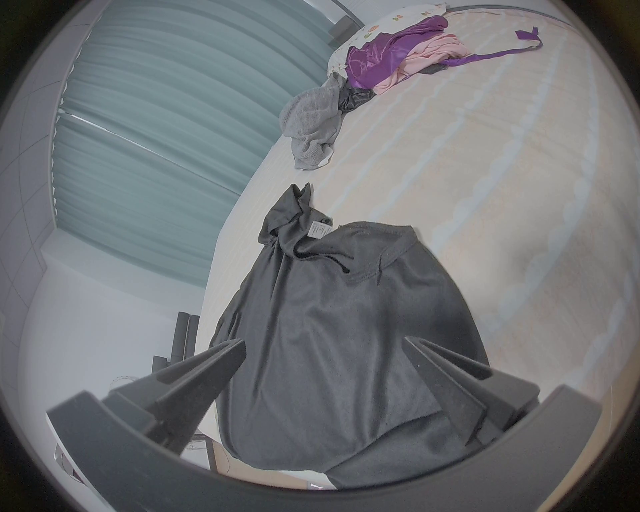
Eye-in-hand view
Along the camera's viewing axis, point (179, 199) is 53.0 inches out.
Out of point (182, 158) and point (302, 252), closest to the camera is point (302, 252).
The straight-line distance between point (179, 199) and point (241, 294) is 64.9 inches.
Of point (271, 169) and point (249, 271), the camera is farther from point (271, 169).
